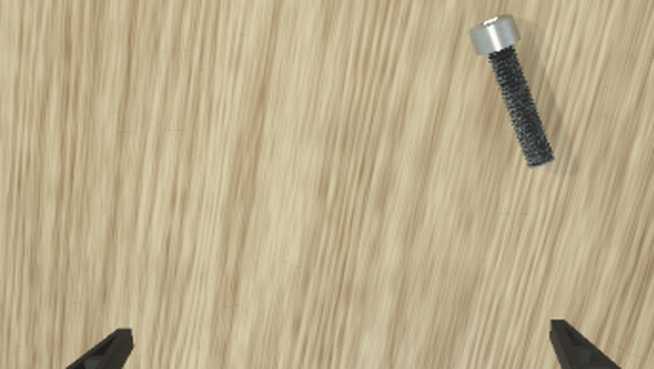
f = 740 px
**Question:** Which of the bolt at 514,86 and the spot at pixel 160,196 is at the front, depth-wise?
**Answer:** The bolt at 514,86.

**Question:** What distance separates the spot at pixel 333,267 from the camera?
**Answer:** 18.0 in.

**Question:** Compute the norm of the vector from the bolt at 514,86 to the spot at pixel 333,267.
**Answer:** 6.3 in.

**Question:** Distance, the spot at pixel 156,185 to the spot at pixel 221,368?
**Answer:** 5.0 in.

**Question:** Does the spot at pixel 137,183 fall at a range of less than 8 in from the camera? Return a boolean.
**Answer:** False

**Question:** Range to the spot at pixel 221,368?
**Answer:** 19.7 in.

